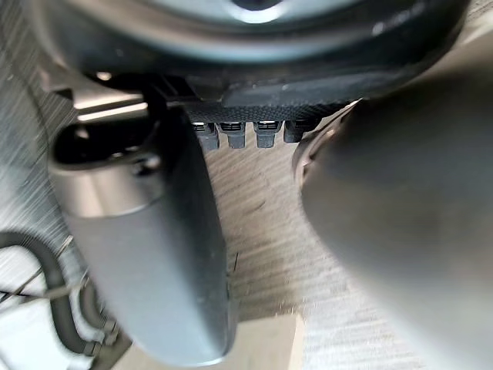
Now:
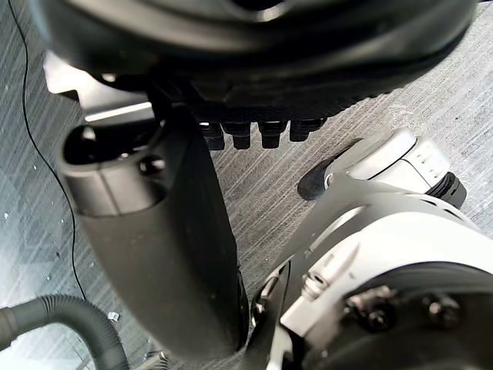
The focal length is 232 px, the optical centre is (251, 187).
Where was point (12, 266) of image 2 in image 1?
out of view
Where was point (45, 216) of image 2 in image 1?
[22, 130]
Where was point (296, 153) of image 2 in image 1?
hidden
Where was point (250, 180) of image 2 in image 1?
hidden
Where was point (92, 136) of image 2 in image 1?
on the gripper
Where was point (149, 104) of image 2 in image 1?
moved
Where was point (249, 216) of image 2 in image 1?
hidden
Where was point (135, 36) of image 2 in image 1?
on the gripper
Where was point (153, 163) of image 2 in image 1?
on the gripper
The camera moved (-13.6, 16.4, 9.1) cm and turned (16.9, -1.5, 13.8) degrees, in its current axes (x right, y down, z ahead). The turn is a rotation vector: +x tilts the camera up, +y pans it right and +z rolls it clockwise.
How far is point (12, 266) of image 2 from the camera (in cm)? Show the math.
Same point in image 1: out of view, so can't triangulate
Estimated depth ≈ 95.8 cm
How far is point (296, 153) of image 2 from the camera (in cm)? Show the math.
Same point in image 1: hidden, so can't triangulate
Estimated depth ≈ 57.2 cm
